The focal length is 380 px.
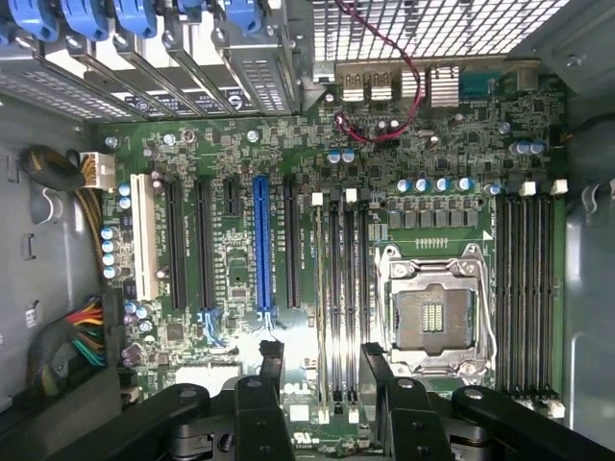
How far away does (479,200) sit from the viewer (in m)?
0.258

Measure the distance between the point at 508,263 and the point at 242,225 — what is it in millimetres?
186

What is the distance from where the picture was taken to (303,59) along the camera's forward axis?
0.704ft

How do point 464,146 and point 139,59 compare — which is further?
point 464,146

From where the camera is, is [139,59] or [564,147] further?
[564,147]

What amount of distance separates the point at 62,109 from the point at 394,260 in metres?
0.232

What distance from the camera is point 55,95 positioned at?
8.04 inches

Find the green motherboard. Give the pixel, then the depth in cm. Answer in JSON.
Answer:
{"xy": [240, 192], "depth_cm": 26.5}

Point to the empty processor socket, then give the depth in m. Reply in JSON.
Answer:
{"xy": [432, 311], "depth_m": 0.261}

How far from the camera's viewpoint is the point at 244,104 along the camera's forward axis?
0.770 feet

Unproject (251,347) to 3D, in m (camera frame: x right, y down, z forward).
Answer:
(-0.040, 0.080, 0.270)

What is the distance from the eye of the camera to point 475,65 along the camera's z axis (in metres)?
0.229

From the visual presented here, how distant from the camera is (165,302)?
27.1 cm

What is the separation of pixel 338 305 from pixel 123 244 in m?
0.159

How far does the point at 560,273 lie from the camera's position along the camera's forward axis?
0.852 feet

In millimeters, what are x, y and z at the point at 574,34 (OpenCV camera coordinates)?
(126, -95, 177)

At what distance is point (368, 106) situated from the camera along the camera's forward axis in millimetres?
256

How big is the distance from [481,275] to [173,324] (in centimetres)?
21.9

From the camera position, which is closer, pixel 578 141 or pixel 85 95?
pixel 85 95
